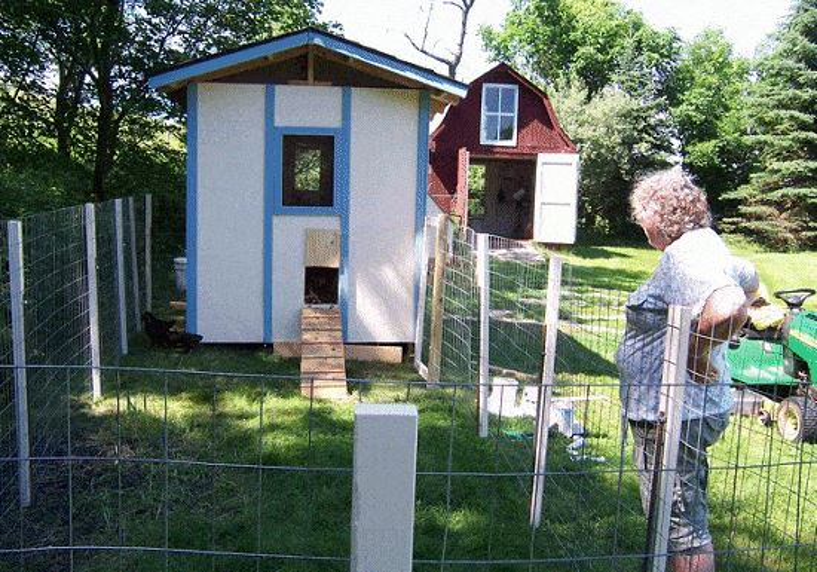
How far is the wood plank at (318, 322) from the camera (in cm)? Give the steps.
Opposite edges: (300, 322), (341, 322)
Actual size ≈ 40.3 cm
Size in the image = 341 − 300 = 41 px
Focal length ≈ 830 px
Distance from the camera = focal length × actual size / size in the image = 830 × 40.3 / 41 = 815.8 cm
